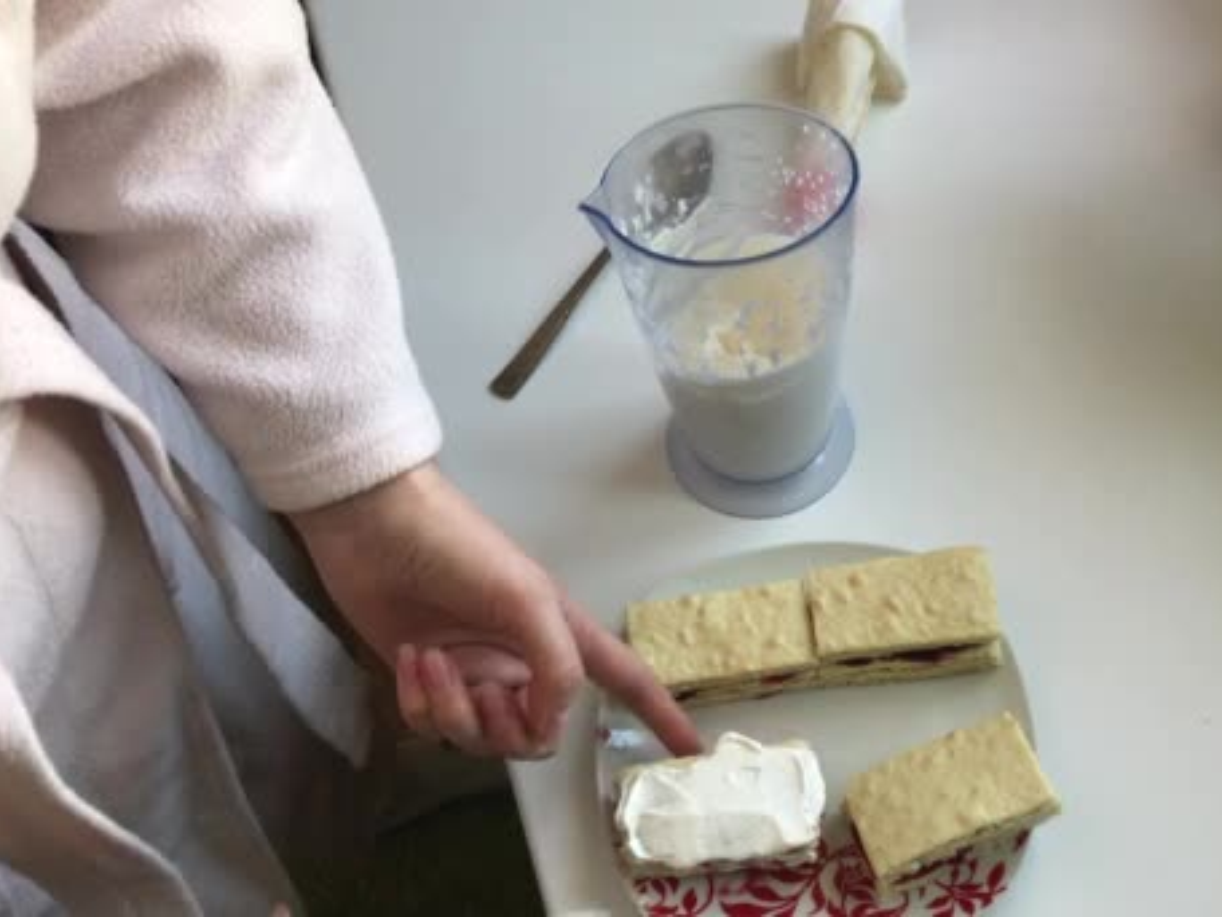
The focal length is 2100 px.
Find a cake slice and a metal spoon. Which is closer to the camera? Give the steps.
Cake slice: at (947, 800), depth: about 89.1 cm
Metal spoon: at (676, 186), depth: about 103.5 cm
Compare the depths: 89.1 < 103.5
Closer: cake slice
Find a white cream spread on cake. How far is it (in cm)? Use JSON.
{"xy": [724, 805], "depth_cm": 89.1}
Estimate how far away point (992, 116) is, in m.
1.175
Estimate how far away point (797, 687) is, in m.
0.955
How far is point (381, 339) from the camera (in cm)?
90.4
